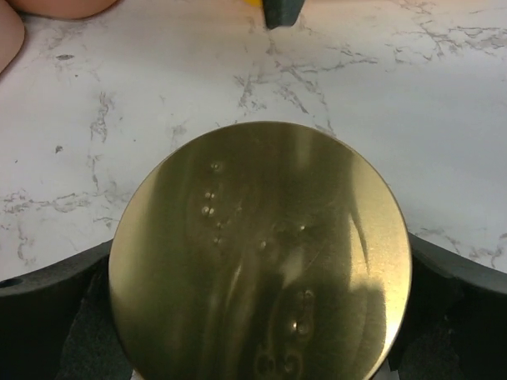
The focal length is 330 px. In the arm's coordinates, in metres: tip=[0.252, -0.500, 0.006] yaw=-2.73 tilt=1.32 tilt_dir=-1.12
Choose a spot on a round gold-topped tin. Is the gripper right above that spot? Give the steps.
Round gold-topped tin: pixel (259, 255)
Where the gripper would land: (265, 222)
Offset right in the picture ≈ 0.008 m
Offset up in the picture ≈ -0.029 m
Picture right, in the arm's axes = (cos(yaw), sin(yaw)) = (cos(-2.73), sin(-2.73)) = (-0.916, -0.400)
Picture up, in the arm's axes = (-sin(yaw), cos(yaw)) = (0.400, -0.916)
Move = offset right × picture right + offset up × picture up = 0.008 × (-0.916, -0.400) + (-0.029) × (0.400, -0.916) = (-0.019, 0.023) m
New position = tip + move = (0.252, -0.500) + (-0.019, 0.023) = (0.233, -0.477) m
Distance to move = √((-0.019)² + 0.023²) = 0.030 m
Lined up (within 0.02 m)? 0.030 ≥ 0.02, so no
